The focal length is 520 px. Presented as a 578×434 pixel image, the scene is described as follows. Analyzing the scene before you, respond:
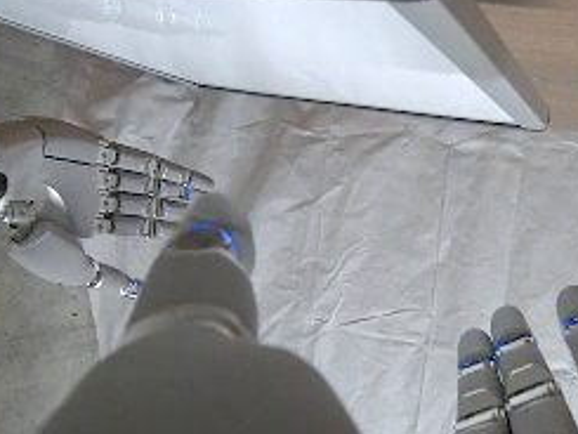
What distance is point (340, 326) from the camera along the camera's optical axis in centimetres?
88.6

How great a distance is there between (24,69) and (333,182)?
610 millimetres

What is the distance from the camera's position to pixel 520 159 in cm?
74.3

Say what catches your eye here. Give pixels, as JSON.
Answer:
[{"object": "whiteboard", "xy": [232, 17]}]

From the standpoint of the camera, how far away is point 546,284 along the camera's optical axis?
2.328 ft

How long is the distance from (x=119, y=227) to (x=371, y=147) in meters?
0.436

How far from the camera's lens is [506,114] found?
0.898 ft

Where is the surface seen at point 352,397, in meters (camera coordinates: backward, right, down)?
(-0.874, 0.108, 0.285)

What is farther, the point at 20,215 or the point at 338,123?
the point at 338,123

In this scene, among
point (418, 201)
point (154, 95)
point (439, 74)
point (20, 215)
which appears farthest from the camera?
point (154, 95)

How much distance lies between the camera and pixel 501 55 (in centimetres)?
19.7

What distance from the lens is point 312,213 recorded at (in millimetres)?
913

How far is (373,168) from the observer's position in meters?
0.862

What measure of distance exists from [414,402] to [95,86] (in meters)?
0.815

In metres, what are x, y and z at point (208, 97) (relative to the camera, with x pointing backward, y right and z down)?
(-1.045, -0.126, -0.184)

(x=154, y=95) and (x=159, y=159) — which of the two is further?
(x=154, y=95)

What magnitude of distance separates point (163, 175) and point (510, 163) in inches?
18.86

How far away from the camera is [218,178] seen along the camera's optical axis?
3.380 ft
